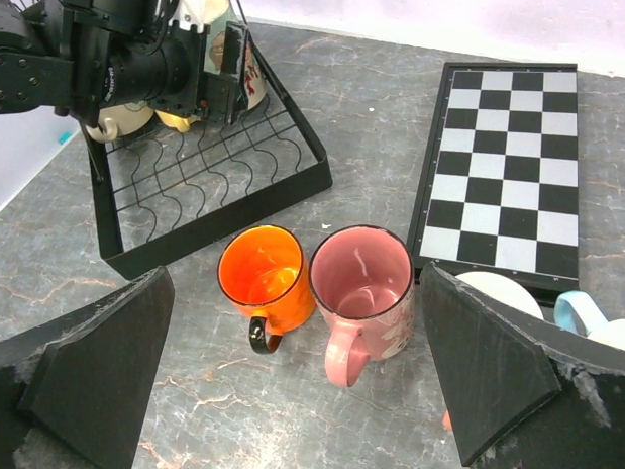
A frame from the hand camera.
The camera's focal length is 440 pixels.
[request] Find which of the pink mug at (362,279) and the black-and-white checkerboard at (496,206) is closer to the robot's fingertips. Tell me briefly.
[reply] The pink mug is closer.
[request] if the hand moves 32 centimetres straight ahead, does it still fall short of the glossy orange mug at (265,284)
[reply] No
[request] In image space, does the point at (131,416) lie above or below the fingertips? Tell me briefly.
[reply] The point at (131,416) appears below the fingertips in the picture.
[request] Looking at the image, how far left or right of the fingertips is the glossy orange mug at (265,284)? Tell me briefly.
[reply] Estimate: 4 centimetres left.
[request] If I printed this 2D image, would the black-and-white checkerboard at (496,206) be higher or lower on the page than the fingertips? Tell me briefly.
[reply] The black-and-white checkerboard at (496,206) is higher in the 2D image.
